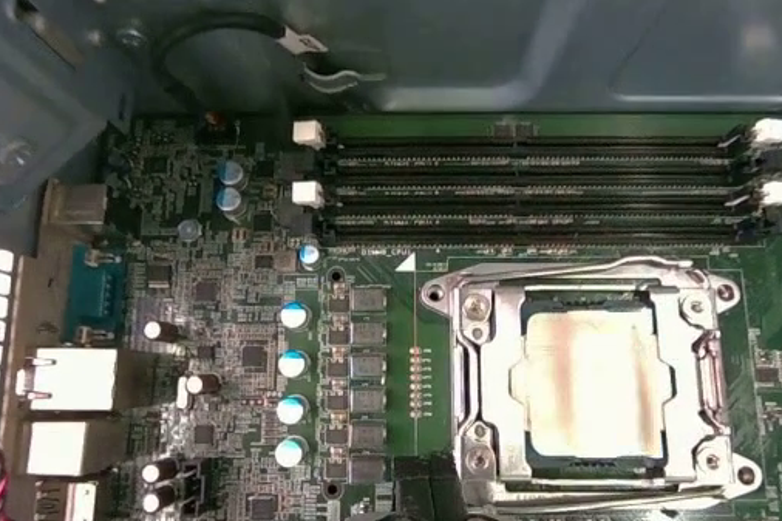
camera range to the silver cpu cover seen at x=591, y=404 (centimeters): 18.3
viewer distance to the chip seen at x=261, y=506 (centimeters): 18.6
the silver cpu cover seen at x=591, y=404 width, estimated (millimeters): 83
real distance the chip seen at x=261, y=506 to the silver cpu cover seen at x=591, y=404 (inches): 4.1
